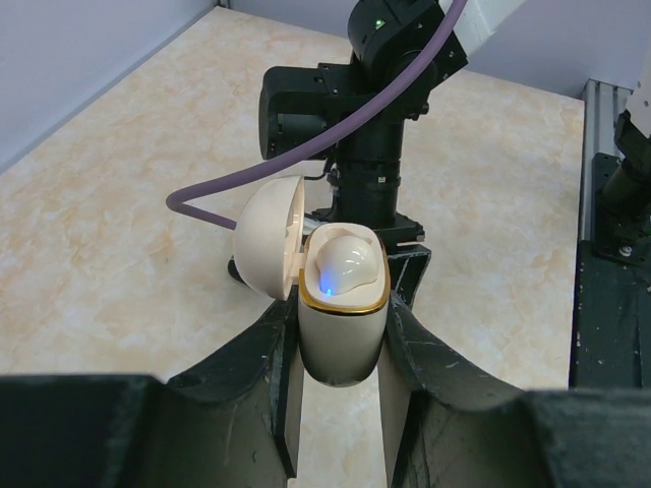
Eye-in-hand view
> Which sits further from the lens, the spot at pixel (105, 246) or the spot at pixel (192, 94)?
spot at pixel (192, 94)
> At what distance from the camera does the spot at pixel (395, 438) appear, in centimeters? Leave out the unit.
8.8
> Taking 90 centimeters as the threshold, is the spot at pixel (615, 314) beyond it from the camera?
No.
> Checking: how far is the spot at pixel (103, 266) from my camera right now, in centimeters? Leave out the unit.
48.5
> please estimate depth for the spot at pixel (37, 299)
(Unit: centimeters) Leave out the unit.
45.8
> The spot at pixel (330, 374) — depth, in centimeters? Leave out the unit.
10.7
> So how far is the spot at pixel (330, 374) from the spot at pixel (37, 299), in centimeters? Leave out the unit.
46.1
